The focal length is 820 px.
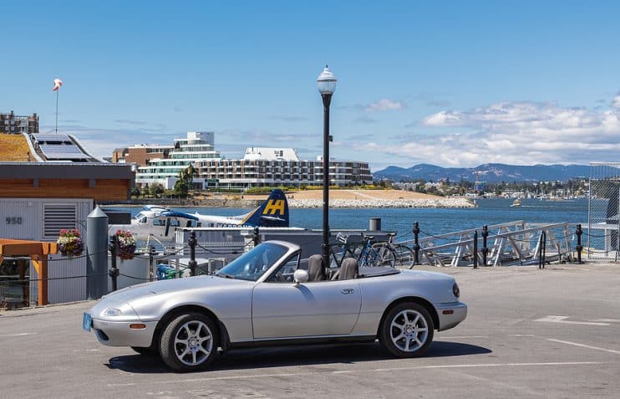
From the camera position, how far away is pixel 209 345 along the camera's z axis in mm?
9438

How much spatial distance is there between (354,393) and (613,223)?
930 inches

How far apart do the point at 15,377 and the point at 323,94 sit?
29.7 ft

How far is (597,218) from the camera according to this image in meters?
30.2

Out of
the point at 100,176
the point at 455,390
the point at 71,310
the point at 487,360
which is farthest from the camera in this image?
the point at 100,176

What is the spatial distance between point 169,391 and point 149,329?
3.42ft

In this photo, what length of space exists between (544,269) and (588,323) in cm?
1064

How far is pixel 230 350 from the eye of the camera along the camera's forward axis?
1062 cm

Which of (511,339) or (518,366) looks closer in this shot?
(518,366)

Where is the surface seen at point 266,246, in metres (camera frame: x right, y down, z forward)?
(-0.55, 0.60, 10.45)

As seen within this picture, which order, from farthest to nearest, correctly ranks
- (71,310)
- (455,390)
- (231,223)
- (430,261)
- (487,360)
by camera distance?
(231,223), (430,261), (71,310), (487,360), (455,390)

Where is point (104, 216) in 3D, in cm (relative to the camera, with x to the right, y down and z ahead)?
(-441, 36, 1761)

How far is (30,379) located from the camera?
29.5ft

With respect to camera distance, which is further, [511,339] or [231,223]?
[231,223]

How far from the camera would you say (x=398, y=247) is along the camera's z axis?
73.8 ft

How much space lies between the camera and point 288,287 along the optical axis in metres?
9.84

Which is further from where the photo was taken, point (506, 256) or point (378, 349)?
point (506, 256)

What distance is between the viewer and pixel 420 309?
1039cm

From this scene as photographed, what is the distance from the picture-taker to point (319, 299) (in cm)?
990

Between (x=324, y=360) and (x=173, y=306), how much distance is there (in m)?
2.15

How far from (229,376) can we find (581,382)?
3891 mm

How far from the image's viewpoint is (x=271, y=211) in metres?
49.8

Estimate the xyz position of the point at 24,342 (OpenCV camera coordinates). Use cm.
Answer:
(-409, 205, 1176)
